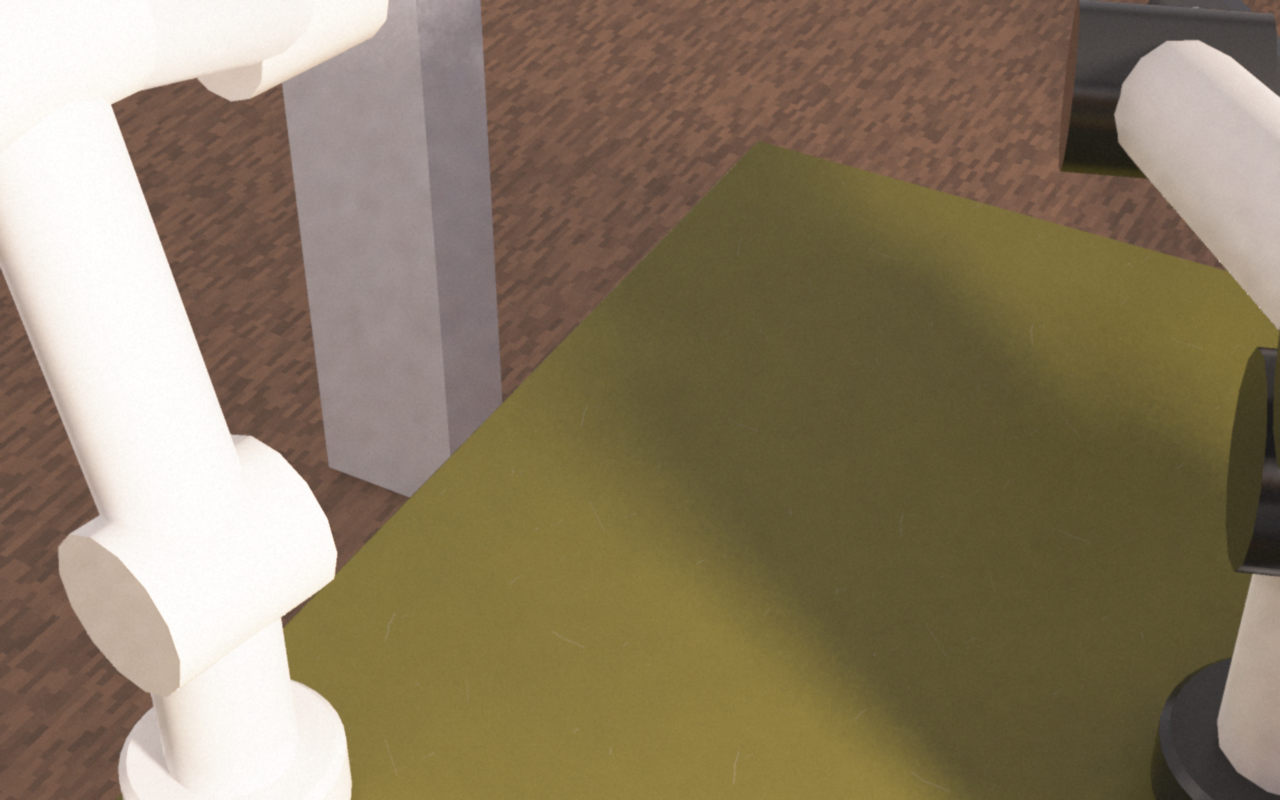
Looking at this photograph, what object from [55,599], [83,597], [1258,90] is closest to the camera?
[83,597]

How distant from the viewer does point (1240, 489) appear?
83.0 centimetres

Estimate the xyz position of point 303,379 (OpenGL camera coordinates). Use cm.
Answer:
(-38.6, 2.4, -241.2)

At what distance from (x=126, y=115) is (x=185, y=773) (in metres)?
2.131

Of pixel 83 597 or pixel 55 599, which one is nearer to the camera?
pixel 83 597

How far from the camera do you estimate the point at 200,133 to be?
284.3 cm

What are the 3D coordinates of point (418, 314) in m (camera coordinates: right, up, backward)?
(-0.219, 0.084, -2.075)

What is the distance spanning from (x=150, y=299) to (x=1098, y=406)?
576 mm

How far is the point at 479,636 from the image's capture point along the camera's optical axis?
1015 millimetres

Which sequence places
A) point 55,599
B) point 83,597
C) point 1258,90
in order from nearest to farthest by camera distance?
point 83,597, point 1258,90, point 55,599

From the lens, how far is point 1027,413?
1150 millimetres

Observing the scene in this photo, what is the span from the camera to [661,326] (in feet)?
3.986

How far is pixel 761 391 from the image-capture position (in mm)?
1166

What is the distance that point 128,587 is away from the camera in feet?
2.629

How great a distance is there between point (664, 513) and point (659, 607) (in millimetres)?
70

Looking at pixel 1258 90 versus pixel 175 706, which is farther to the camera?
pixel 1258 90

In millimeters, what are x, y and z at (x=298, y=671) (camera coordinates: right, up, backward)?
(-162, -129, -997)

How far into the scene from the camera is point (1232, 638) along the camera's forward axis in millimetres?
1013

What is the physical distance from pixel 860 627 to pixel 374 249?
1128mm

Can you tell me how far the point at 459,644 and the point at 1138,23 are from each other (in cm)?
45.3

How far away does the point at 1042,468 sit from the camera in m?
1.113

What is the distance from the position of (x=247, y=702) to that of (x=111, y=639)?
6.2 cm
